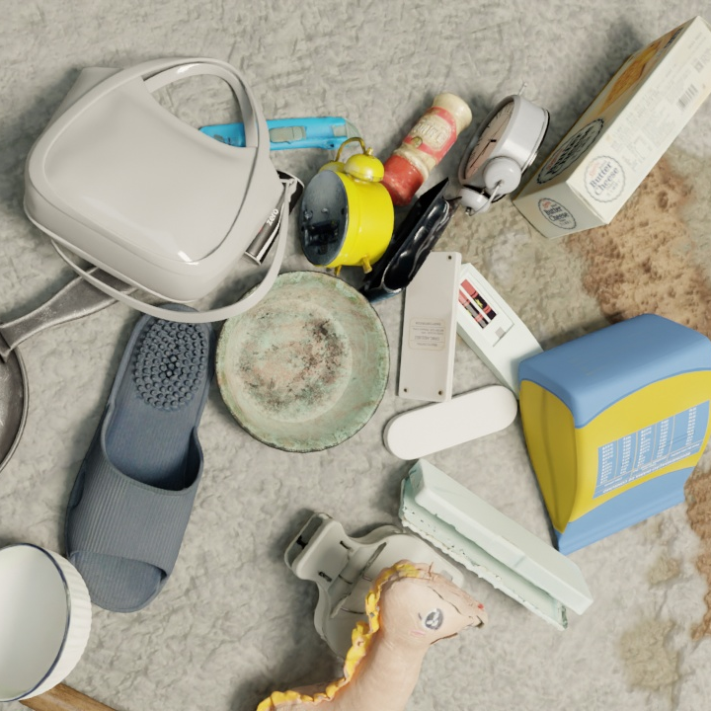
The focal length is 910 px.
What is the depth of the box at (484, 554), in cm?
83.5
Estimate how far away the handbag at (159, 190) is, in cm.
73.9
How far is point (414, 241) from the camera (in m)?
0.78
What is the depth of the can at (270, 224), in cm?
78.9
